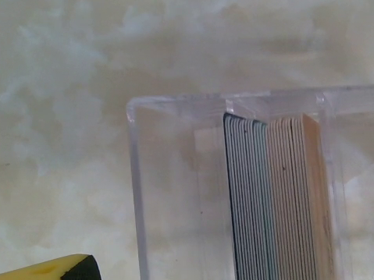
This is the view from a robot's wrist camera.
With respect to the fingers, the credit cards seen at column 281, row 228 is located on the right.
